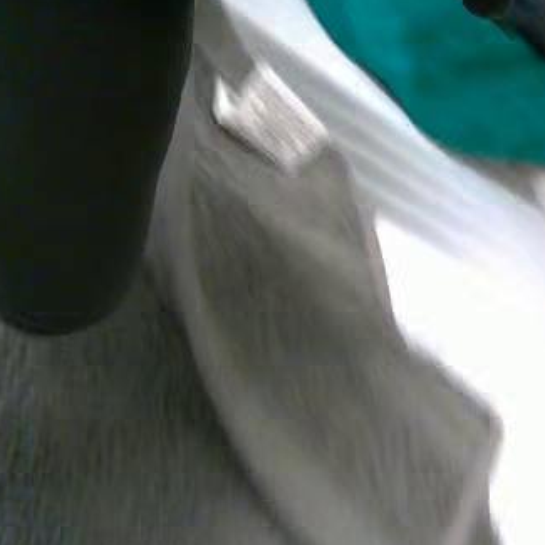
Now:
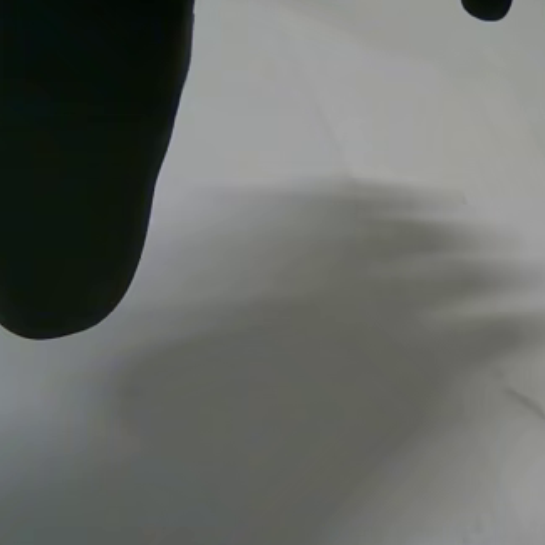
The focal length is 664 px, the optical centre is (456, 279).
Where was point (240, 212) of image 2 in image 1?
out of view
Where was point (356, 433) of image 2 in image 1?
out of view
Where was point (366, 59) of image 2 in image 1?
[327, 509]
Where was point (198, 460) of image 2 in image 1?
out of view
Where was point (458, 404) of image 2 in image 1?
out of view
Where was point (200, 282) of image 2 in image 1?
out of view
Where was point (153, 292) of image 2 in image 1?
out of view
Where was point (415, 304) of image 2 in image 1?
out of view
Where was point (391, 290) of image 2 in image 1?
out of view
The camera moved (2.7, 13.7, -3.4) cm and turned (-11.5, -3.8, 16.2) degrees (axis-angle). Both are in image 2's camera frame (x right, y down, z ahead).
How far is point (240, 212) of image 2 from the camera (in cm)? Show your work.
Same point in image 1: out of view, so can't triangulate
Depth by eye ≈ 18.9 cm
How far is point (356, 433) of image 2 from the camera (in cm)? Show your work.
Same point in image 1: out of view, so can't triangulate
Depth by eye ≈ 17.0 cm
